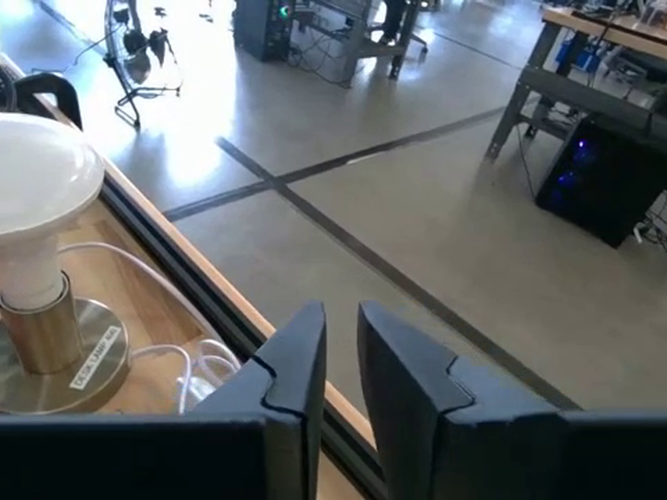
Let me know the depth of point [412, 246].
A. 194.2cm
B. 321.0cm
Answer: A
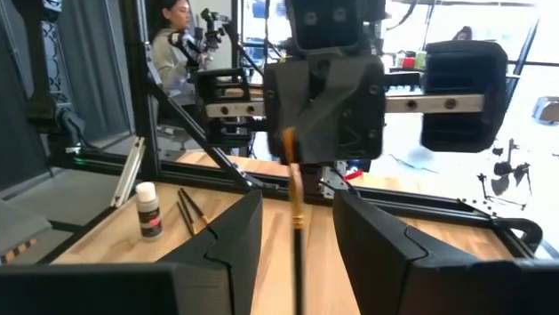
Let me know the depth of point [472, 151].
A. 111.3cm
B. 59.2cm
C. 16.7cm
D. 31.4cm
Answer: C
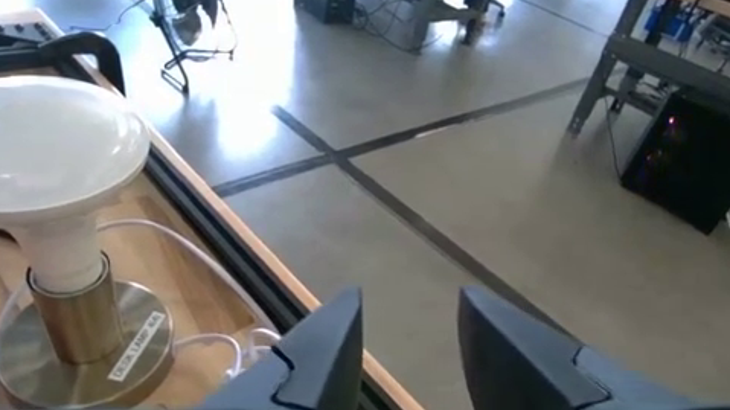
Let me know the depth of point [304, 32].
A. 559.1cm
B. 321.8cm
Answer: B
